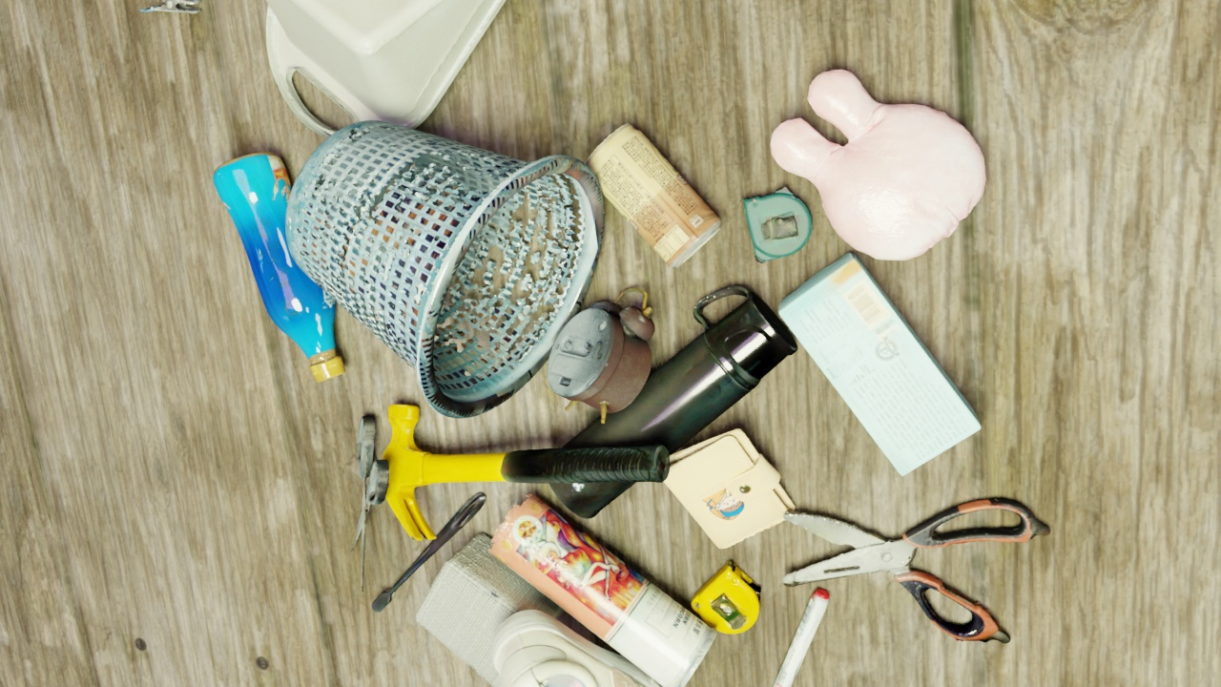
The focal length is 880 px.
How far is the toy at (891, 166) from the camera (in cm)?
68.4
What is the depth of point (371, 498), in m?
0.851
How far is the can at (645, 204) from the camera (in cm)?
73.2
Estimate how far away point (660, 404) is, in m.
0.736
